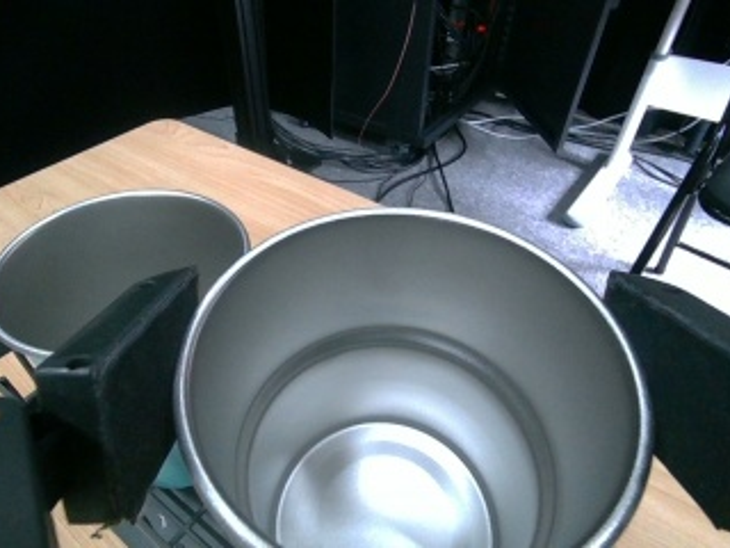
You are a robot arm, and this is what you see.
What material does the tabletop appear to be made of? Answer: Wood
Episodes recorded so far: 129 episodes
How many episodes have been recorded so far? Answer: So far, 129 episodes have been recorded.
How far away from the viewer does the spot at pixel <231, 42> sit? Answer: 138.4 centimeters.
Which is farther from the spot the photo was taken from, the steel cup near <414, 387> or the spot at pixel <1, 266>? Answer: The spot at pixel <1, 266>.
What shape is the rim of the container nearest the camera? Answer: Round, like a circle
Distance of the spot at pixel <115, 236> from the lens? Answer: 19.8 centimeters.
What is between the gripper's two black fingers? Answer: A round, open metal cup is between the gripper's fingers.
